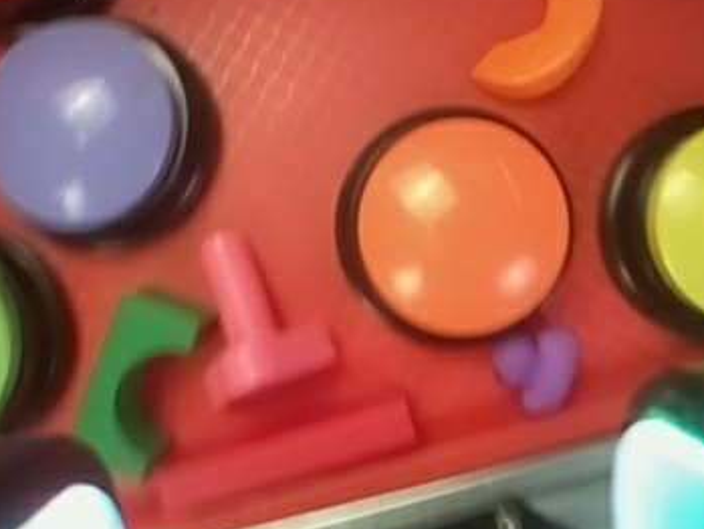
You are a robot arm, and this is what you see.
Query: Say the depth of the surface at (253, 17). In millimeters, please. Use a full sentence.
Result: The depth of the surface at (253, 17) is 257 millimeters.
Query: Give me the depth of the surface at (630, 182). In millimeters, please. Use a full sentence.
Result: The camera is separated from the surface at (630, 182) by 237 millimeters.
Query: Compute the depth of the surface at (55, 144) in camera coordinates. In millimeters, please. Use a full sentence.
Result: The surface at (55, 144) sits 233 millimeters from the camera.
